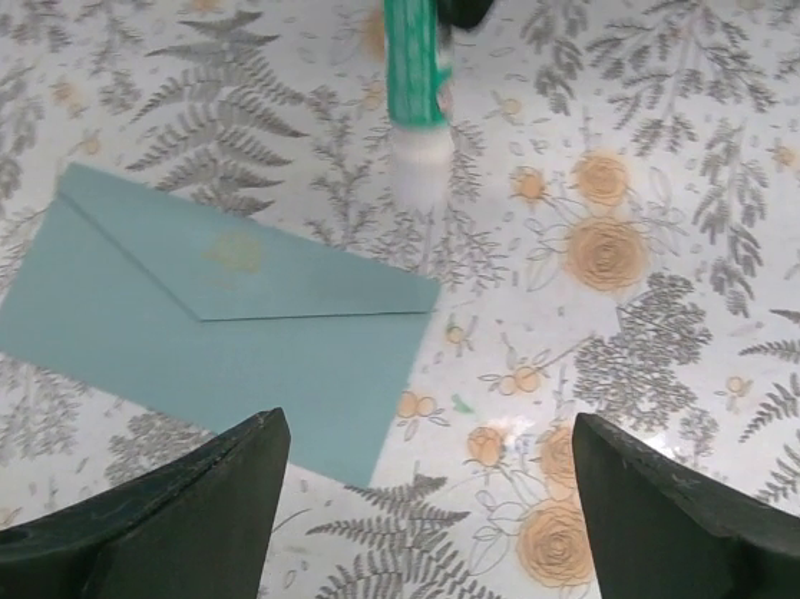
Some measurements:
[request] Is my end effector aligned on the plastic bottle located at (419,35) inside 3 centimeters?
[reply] No
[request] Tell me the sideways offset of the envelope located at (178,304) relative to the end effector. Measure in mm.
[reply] 132 millimeters left
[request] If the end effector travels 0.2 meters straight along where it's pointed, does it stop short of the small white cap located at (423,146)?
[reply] No
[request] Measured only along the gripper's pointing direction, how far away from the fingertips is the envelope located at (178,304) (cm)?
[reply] 14.4 centimeters
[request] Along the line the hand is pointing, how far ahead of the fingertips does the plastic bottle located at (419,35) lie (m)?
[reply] 0.089 meters
